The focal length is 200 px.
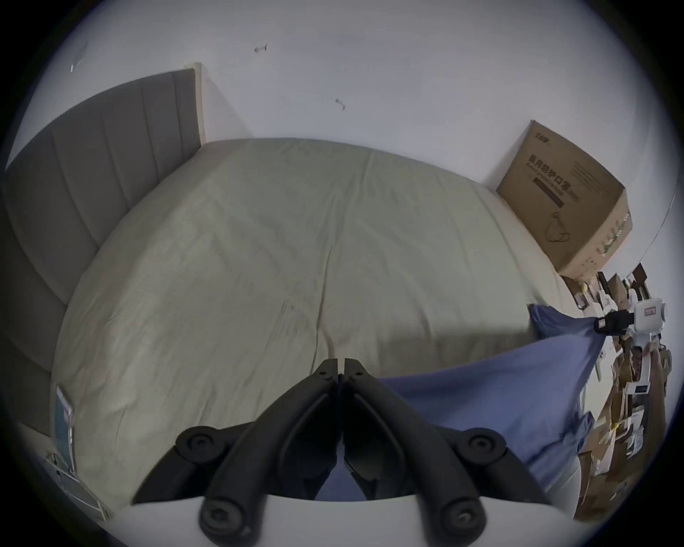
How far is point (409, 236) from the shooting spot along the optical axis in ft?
1.28

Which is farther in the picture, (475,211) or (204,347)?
(475,211)

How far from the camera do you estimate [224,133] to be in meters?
0.64

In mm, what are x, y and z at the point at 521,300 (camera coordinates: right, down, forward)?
(413, 59, 347)

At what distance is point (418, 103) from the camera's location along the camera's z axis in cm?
58.0

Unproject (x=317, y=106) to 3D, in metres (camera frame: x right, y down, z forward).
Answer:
(-0.098, -0.655, 0.607)

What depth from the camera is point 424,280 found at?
0.33 meters

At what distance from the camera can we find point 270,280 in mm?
275

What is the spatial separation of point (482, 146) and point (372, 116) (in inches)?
21.76

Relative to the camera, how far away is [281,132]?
68.2cm

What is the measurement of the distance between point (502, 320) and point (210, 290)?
1.641 feet

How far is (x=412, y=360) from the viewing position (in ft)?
0.78

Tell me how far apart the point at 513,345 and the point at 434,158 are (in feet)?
2.74

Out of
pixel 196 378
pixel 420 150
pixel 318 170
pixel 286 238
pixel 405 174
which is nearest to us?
pixel 196 378

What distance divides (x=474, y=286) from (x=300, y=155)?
60.9 centimetres

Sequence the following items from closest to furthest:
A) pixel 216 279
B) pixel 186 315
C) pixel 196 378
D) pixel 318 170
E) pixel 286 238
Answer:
pixel 196 378, pixel 186 315, pixel 216 279, pixel 286 238, pixel 318 170

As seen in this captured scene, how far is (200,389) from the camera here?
16.9 centimetres

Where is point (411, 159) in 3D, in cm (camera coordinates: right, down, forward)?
(29.8, -50.0, 75.7)

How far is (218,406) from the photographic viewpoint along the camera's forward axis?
0.16m

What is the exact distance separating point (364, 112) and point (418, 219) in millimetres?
555

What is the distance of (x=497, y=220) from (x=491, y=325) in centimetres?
49.5

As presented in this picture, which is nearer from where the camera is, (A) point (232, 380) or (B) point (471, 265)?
(A) point (232, 380)

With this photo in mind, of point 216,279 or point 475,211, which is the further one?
point 475,211
